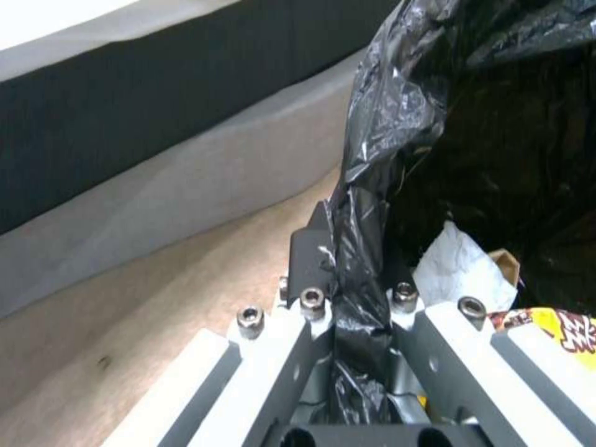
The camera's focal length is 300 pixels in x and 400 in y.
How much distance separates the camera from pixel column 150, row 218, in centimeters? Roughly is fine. 49
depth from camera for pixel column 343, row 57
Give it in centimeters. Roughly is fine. 56
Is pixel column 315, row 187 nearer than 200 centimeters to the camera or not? yes
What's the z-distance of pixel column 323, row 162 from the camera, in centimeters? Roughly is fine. 62
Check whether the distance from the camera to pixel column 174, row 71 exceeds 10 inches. yes
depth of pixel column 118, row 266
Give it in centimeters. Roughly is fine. 52
